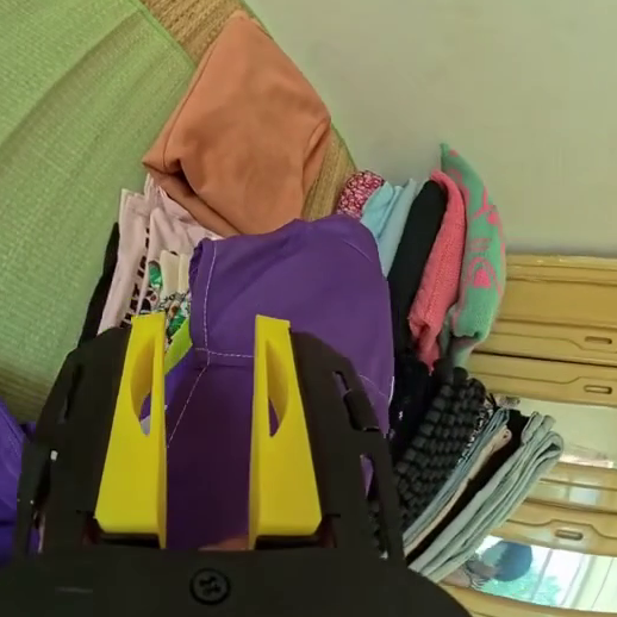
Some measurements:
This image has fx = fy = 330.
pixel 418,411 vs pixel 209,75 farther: Pixel 418,411
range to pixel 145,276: 0.348 m
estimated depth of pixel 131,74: 0.349 m
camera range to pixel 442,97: 0.652 m
